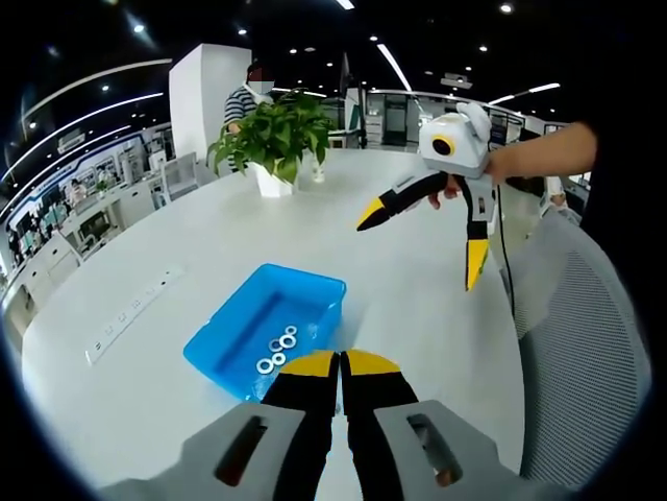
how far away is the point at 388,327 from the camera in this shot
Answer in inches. About 10.2 inches from the camera.
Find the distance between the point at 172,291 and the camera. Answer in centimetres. The camera is 30.9 centimetres from the point at 172,291.
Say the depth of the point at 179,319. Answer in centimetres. The depth is 25.9 centimetres.
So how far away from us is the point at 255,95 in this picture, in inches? Depth: 45.1 inches.
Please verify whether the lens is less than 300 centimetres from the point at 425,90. No
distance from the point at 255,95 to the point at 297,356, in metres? The distance is about 1.578 metres.
